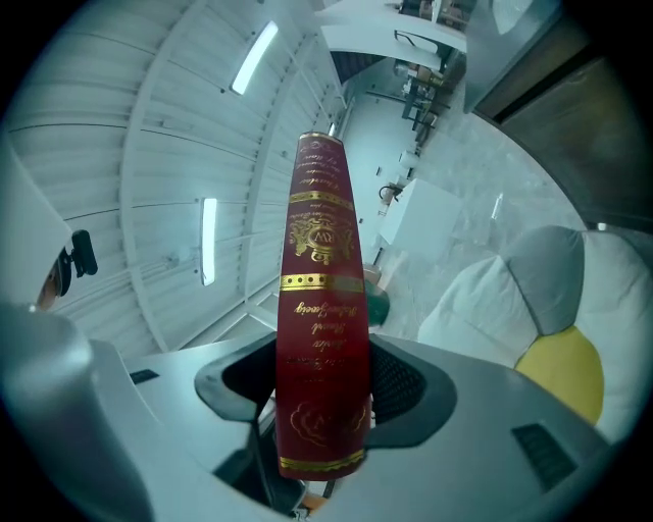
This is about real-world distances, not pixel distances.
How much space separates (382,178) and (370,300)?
4041mm

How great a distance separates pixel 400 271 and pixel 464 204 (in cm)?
157.2

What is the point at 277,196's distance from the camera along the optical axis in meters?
3.39

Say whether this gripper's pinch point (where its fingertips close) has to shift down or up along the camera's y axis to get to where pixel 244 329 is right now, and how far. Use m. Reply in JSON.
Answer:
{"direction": "down", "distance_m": 1.352}

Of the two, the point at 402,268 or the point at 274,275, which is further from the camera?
the point at 274,275

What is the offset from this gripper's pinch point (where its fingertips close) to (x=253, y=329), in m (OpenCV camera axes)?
(-1.405, 1.377, 2.641)

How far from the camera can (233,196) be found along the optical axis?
7.134 ft

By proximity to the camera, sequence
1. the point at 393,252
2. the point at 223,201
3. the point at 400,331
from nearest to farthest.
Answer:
1. the point at 400,331
2. the point at 223,201
3. the point at 393,252

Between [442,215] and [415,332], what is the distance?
3.994 feet

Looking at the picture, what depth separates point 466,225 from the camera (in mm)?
1065

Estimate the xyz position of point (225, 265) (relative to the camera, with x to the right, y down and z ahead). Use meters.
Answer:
(-1.807, 0.136, 2.545)

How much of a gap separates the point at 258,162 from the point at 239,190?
0.59 metres

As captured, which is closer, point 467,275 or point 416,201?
point 467,275

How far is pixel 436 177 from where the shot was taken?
2.15m

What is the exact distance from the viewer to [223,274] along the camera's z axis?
100.68 inches

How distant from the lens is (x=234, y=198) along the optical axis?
2216 mm

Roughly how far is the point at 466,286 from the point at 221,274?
124.09 inches

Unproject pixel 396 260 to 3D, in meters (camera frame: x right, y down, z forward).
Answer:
(1.508, 0.049, 3.055)

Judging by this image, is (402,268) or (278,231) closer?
(402,268)

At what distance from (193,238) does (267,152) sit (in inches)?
70.68

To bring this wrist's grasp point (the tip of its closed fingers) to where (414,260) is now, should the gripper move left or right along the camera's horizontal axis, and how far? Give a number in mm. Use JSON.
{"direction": "right", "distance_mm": 1335}

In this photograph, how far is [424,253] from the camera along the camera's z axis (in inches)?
57.84

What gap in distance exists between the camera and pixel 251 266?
3.28 m

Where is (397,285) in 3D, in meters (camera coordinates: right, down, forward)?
(1.236, 0.472, 2.444)

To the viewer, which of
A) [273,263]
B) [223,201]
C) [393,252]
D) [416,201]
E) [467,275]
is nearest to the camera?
[467,275]

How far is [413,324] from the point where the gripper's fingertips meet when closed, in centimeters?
177.9

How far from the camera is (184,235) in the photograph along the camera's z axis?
154.9 cm
